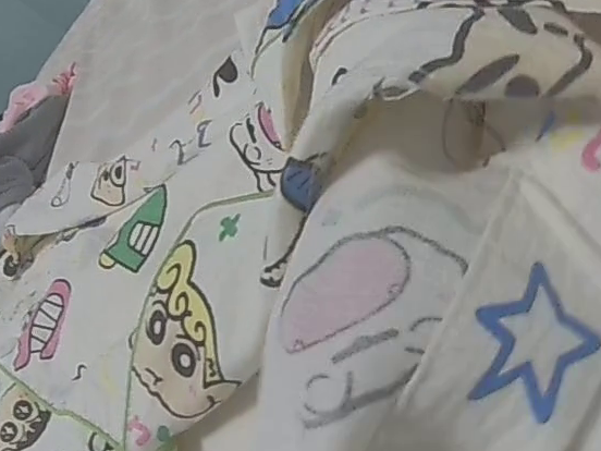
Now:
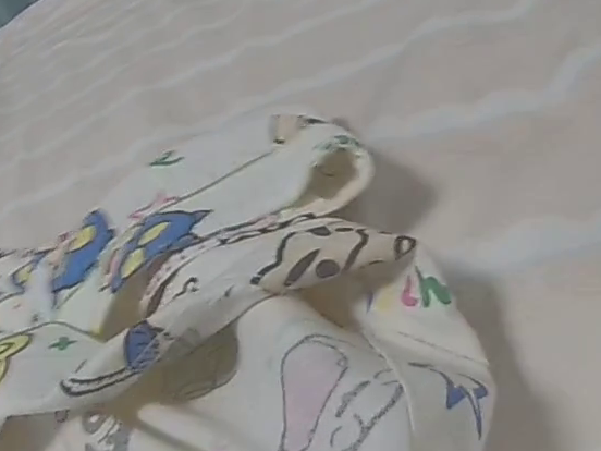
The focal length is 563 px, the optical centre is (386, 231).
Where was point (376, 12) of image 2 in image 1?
out of view
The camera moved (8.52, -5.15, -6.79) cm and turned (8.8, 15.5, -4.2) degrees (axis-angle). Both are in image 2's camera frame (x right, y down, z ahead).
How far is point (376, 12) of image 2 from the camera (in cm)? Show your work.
Match in image 1: out of view, so can't triangulate
Depth by eye ≈ 32.6 cm
